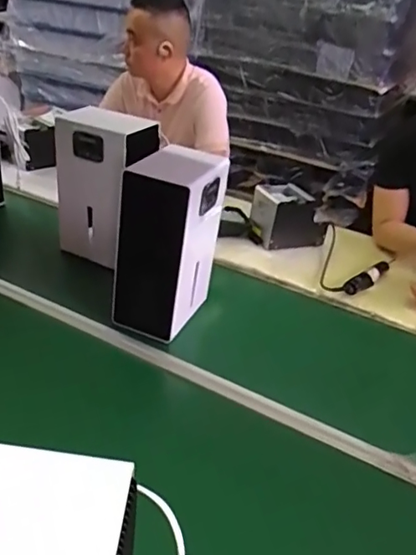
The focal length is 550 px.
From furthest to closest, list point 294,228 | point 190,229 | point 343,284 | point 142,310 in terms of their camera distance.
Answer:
point 294,228 → point 343,284 → point 142,310 → point 190,229

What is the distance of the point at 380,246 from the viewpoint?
5.545 feet

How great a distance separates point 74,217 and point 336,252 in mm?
777

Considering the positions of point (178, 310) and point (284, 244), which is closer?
point (178, 310)

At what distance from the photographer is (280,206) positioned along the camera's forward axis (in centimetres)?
150.9

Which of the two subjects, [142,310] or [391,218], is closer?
[142,310]

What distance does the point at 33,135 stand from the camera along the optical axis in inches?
70.29

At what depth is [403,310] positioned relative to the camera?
1369 mm

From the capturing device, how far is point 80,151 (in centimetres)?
127.7

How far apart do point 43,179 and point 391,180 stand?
1.084 meters

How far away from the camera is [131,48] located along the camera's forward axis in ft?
5.803

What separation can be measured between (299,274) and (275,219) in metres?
0.163

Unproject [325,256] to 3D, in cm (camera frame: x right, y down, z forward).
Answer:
(32.7, -5.8, 157.6)

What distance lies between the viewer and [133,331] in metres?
1.144

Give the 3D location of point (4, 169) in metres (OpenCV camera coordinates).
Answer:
(-0.675, -0.358, 1.781)

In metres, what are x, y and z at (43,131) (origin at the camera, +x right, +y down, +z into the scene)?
(-0.539, -0.480, 1.778)

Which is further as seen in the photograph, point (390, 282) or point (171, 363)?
point (390, 282)

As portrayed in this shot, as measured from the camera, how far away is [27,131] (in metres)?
1.782

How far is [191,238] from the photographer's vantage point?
3.550ft

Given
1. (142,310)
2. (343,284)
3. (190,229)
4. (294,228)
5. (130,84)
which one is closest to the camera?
(190,229)

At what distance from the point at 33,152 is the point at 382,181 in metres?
1.143

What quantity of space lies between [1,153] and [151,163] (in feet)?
3.463

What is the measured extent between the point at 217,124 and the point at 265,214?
43.7 centimetres
